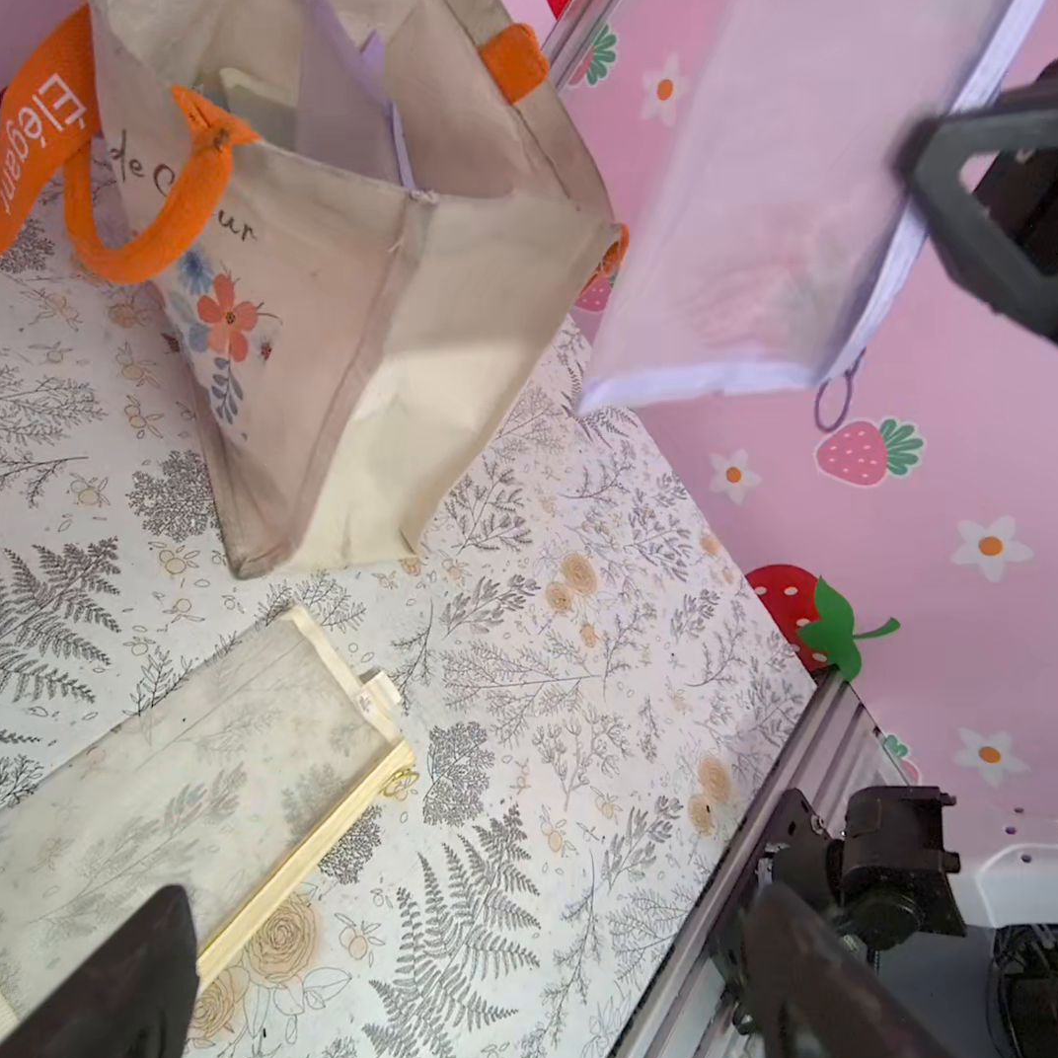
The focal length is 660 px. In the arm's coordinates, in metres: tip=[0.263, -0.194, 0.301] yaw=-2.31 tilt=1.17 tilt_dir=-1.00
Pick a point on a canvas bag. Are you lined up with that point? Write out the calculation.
Canvas bag: pixel (368, 307)
Spot straight below the gripper: (146, 1002)
Error right in the image ~ -0.004 m
Error up in the image ~ 0.234 m
Image right, in the arm's axes = (cos(yaw), sin(yaw)) = (cos(-2.31), sin(-2.31)) = (-0.674, -0.739)
Image up, in the arm's axes = (-sin(yaw), cos(yaw)) = (0.739, -0.674)
Move = error right * image right + error up * image up = -0.004 * (-0.674, -0.739) + 0.234 * (0.739, -0.674) = (0.176, -0.155) m
Target = tip + move = (0.263, -0.194) + (0.176, -0.155) = (0.439, -0.349) m
Length of the move = sqrt(0.176**2 + (-0.155)**2) = 0.235 m
Lined up (within 0.02 m)? 0.235 >= 0.02, so no
